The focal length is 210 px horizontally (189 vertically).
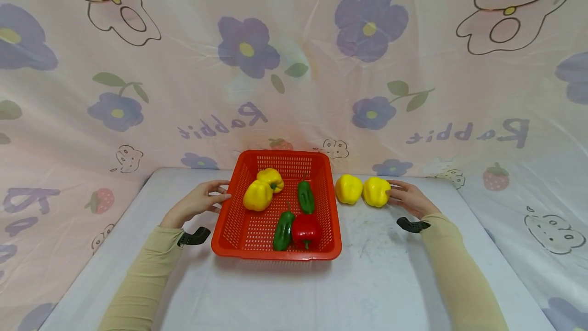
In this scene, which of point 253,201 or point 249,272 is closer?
point 249,272

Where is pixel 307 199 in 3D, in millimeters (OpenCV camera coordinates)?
(42, 108, 604)

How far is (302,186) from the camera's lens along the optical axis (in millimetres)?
638

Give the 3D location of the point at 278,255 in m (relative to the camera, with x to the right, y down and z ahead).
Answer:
(-0.027, 0.194, 0.414)

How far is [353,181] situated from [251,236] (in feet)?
1.08

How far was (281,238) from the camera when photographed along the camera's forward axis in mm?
516

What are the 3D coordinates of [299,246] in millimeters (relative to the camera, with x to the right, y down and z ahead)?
(16, 213, 502)

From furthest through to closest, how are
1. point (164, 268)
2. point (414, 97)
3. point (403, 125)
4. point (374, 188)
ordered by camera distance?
point (374, 188) > point (403, 125) > point (414, 97) > point (164, 268)

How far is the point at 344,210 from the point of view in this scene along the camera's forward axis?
623 mm

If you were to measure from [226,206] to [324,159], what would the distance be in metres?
0.31

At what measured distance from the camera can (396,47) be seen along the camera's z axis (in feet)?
1.24

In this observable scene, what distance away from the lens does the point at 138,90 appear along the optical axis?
475 mm

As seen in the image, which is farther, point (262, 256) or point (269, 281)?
point (269, 281)

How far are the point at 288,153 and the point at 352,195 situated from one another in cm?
22.7

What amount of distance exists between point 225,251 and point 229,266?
98 millimetres

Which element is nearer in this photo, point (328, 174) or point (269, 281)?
point (269, 281)

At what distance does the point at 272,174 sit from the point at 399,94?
0.39 meters

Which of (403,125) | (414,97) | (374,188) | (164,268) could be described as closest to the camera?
(164,268)

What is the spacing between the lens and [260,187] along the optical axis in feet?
1.83

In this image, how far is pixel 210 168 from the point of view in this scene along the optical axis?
738 mm

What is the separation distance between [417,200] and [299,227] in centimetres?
29.5

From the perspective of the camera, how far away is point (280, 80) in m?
0.44

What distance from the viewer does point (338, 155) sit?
65.5cm
